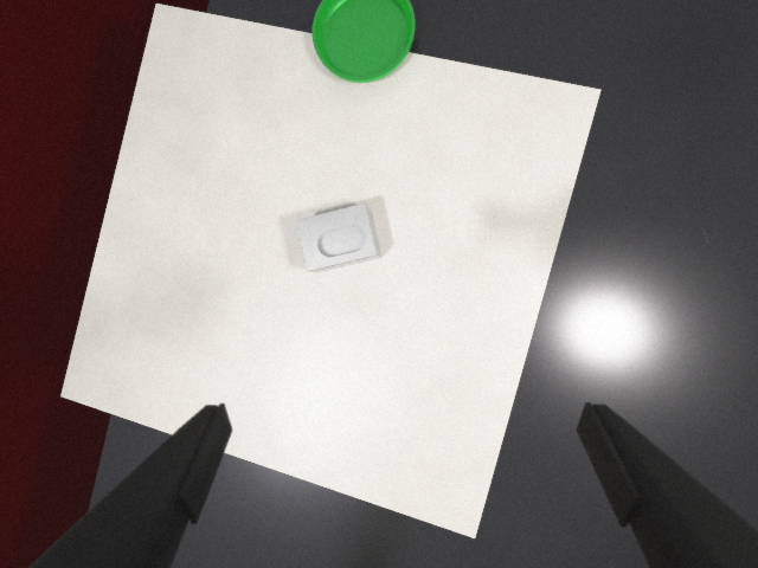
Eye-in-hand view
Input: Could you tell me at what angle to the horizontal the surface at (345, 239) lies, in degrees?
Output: approximately 0 deg
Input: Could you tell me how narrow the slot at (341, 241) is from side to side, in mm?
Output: approximately 23 mm
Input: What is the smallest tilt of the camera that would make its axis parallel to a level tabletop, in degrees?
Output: approximately 82 deg
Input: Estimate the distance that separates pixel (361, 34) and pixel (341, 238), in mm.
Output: approximately 188 mm
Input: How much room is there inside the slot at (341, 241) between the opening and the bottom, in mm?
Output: approximately 7 mm
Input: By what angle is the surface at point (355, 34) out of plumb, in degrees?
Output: approximately 90 deg
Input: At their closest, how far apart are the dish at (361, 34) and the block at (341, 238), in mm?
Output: approximately 110 mm
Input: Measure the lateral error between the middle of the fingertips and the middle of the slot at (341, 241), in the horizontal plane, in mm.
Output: approximately 101 mm
